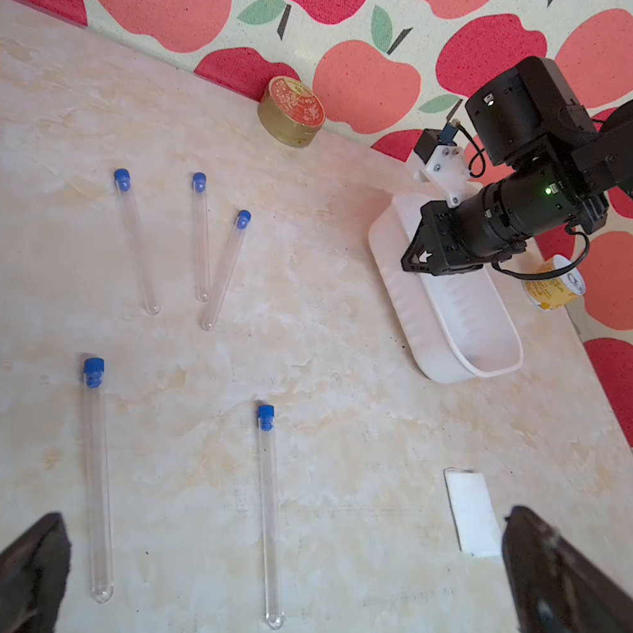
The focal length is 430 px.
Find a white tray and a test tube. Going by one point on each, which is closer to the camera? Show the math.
White tray: at (467, 306), depth ≈ 58.4 cm
Test tube: at (119, 174), depth ≈ 45.6 cm
Comparison: 45.6 < 58.4
Closer: test tube
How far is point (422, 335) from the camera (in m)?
0.504
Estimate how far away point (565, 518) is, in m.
0.534
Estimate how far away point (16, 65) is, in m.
0.475
